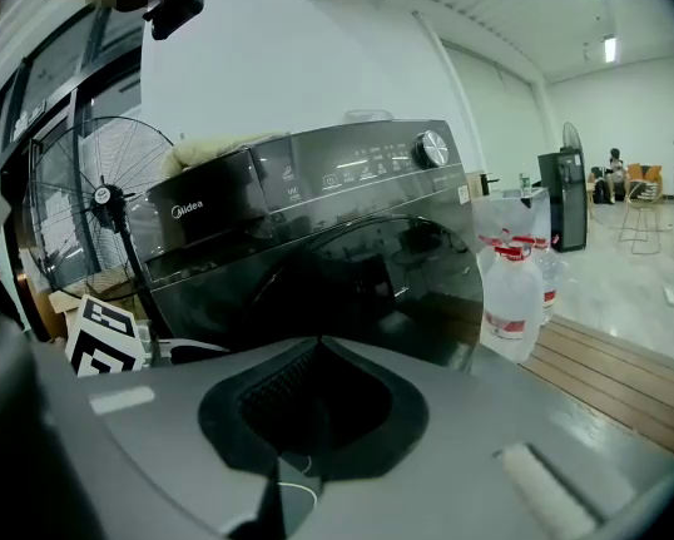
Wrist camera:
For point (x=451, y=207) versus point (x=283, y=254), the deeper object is point (x=451, y=207).
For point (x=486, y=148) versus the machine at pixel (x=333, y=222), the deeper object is point (x=486, y=148).
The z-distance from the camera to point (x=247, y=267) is 229mm.
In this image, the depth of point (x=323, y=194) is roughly 232mm.
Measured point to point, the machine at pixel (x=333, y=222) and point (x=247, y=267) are 128mm apart.
